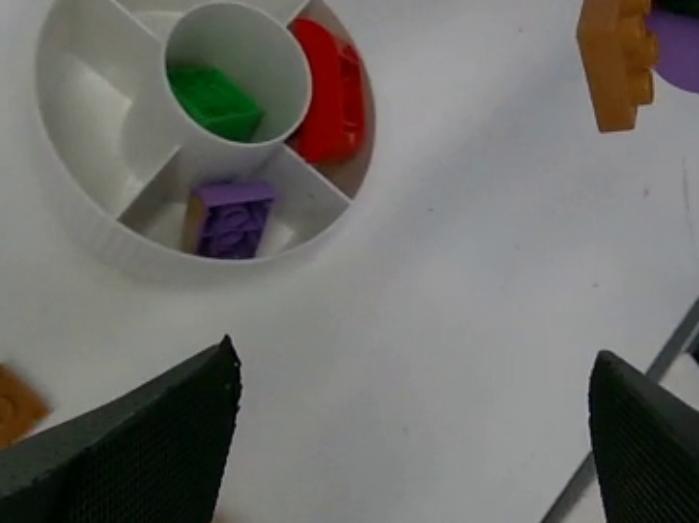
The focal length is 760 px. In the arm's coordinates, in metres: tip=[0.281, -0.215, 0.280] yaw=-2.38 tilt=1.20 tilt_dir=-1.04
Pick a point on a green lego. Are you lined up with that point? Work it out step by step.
Green lego: at (212, 99)
Going straight down, the gripper lands at: (163, 422)
Gap right in the picture ≈ -0.006 m (measured in the arm's xy plane; from this camera angle, the point appears right of the landing spot)
Gap up in the picture ≈ 0.140 m
Picture right, in the arm's axes = (cos(yaw), sin(yaw)) = (cos(-2.38), sin(-2.38)) = (-0.724, -0.690)
Picture up, in the arm's axes = (-sin(yaw), cos(yaw)) = (0.690, -0.724)
Move = gap right × picture right + gap up × picture up = -0.006 × (-0.724, -0.690) + 0.140 × (0.690, -0.724) = (0.101, -0.097) m
New position = tip + move = (0.281, -0.215) + (0.101, -0.097) = (0.382, -0.312) m
Length of the move = √(0.101² + (-0.097)²) = 0.140 m
Lined up (within 0.02 m)? 0.140 ≥ 0.02, so no
